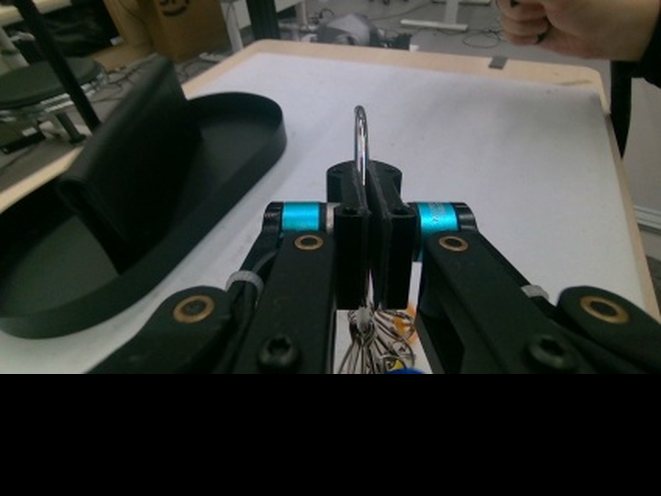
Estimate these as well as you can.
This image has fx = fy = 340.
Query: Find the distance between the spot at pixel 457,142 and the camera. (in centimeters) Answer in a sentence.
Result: In camera coordinates, the spot at pixel 457,142 has a depth of 34.3 centimeters.
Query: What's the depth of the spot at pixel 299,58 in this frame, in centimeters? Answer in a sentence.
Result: The range from the camera to the spot at pixel 299,58 is 55.2 centimeters.
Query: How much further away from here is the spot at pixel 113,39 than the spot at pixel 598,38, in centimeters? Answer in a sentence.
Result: Behind the spot at pixel 598,38, at a greater camera distance, sits the spot at pixel 113,39, by 207.2 centimeters.
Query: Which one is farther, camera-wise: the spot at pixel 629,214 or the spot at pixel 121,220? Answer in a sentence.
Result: For the spot at pixel 629,214 versus the spot at pixel 121,220, the deeper object is the spot at pixel 629,214.
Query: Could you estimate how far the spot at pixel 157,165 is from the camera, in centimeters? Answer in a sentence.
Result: Looking through the camera, the spot at pixel 157,165 is about 28.2 centimeters away.
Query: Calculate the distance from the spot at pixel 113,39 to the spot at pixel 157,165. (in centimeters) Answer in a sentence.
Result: Going straight from the spot at pixel 113,39 to the spot at pixel 157,165 covers 271.9 centimeters.
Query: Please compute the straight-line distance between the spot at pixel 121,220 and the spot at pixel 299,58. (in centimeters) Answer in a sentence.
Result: The segment joining the spot at pixel 121,220 and the spot at pixel 299,58 has a length of 41.3 centimeters.
